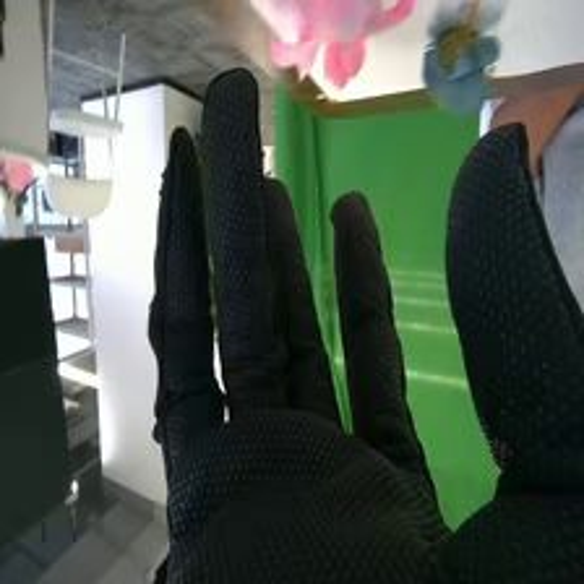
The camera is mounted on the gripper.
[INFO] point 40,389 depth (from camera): 650 millimeters
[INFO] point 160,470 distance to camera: 2940 millimeters
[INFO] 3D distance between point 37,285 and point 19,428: 173 millimeters
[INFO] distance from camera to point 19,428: 615 millimeters
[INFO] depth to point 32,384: 637 millimeters
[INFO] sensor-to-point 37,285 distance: 647 millimeters
